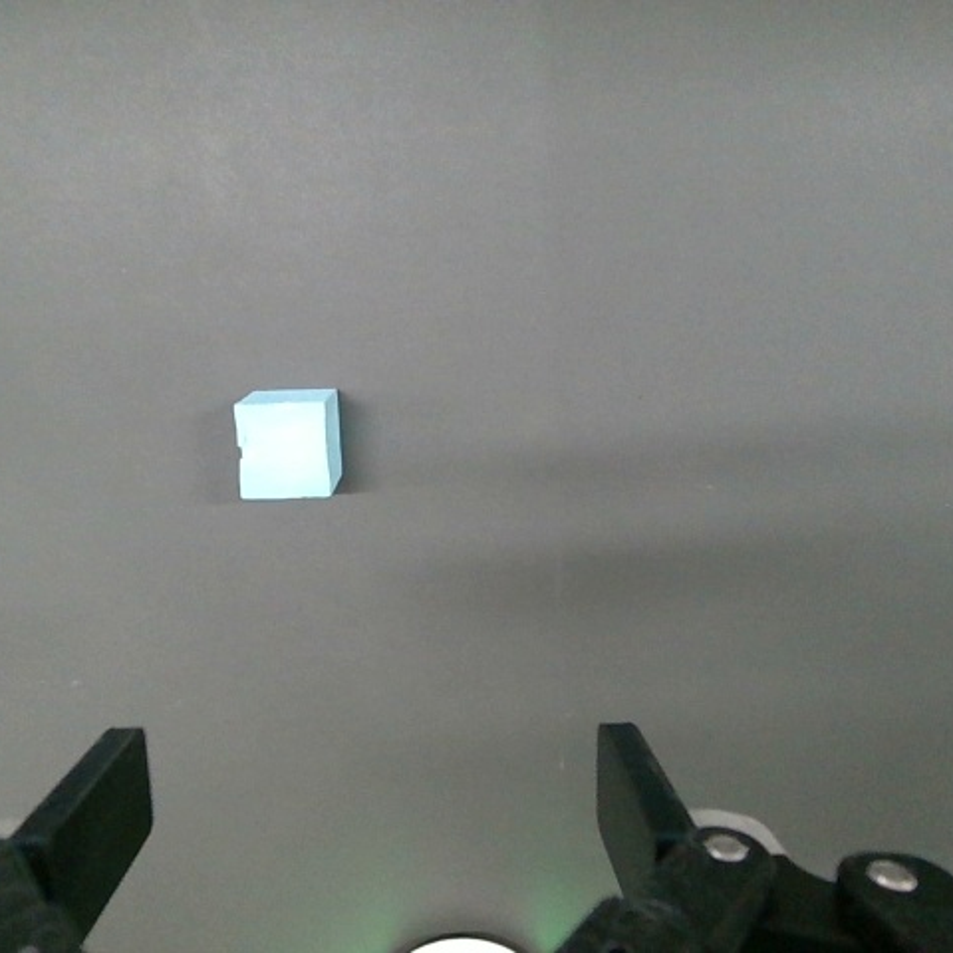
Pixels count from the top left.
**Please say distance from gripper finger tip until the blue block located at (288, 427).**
Roughly 34.3cm

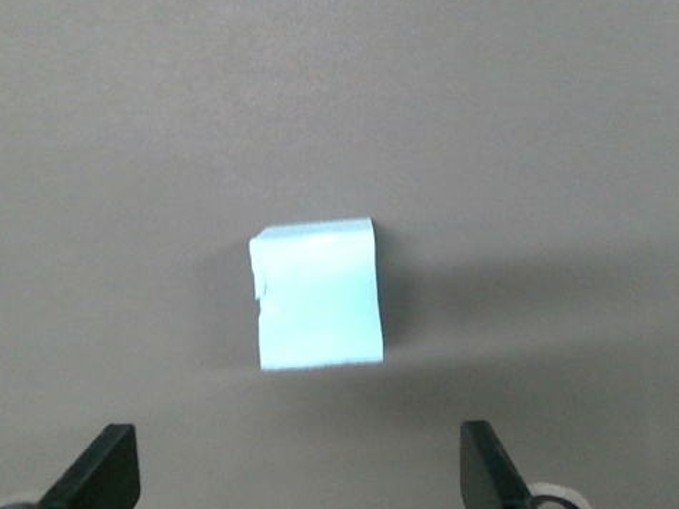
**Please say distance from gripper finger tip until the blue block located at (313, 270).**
Roughly 9.9cm

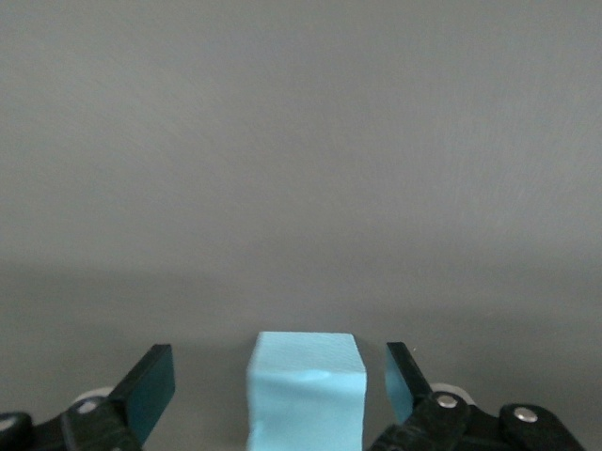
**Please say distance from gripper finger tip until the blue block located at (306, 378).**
Roughly 4.4cm

